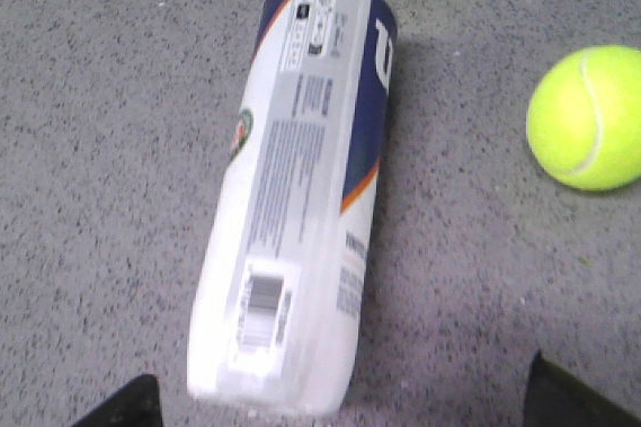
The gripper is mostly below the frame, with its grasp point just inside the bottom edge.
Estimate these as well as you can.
Left or right: which way must the jaws travel to line up with the can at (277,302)?
Answer: left
Looking through the gripper camera, what's the vertical distance between the gripper's aim line and the tennis ball, in inches?
Answer: 1.7 inches up
State the lateral offset of the tennis ball with respect to the gripper tips. In inches, please.
Answer: 4.5 inches right
how far in front of the tool tip is the can, along the approach
In inches, please.
Answer: 3.9 inches
